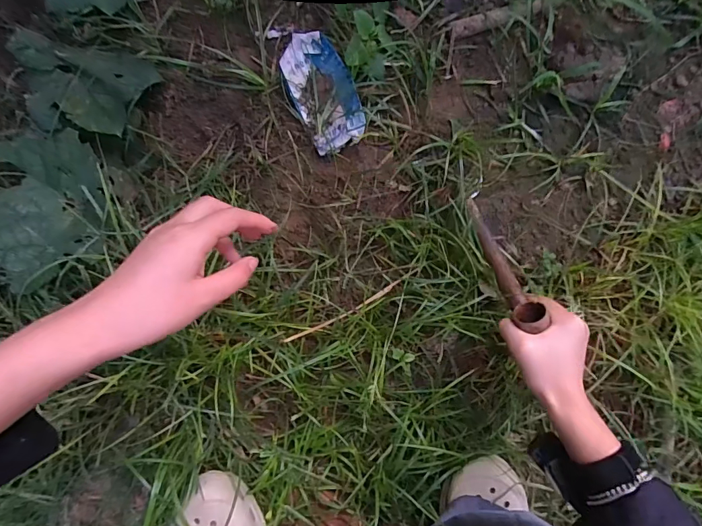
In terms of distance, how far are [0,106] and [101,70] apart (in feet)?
0.431

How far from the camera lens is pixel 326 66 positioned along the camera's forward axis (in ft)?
1.749

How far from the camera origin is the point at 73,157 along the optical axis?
0.488 m

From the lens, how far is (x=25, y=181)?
495mm

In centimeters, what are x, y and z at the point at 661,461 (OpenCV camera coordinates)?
(37.3, 23.8, 48.6)

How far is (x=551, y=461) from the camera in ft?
1.250

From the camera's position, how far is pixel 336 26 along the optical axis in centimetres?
55.7

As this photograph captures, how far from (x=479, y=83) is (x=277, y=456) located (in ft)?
1.741

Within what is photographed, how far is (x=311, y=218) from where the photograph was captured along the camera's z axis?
54.1 centimetres

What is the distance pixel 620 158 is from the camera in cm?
52.3

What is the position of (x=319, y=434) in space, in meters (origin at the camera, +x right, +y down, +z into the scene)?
(-0.036, 0.199, 0.487)

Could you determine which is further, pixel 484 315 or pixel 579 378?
pixel 484 315

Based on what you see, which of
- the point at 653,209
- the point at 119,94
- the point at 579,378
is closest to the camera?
the point at 579,378

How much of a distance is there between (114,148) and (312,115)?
25.5cm

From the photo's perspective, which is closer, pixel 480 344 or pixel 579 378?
pixel 579 378

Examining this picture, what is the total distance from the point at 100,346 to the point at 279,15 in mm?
509

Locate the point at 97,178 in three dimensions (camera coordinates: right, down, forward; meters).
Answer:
(-0.299, -0.100, 0.506)

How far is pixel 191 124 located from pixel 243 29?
0.484 feet

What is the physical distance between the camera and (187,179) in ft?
1.725

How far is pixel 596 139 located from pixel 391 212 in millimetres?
275

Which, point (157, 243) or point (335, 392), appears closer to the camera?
point (157, 243)

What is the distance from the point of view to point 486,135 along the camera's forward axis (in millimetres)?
540

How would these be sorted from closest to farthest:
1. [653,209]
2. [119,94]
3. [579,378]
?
[579,378] → [653,209] → [119,94]
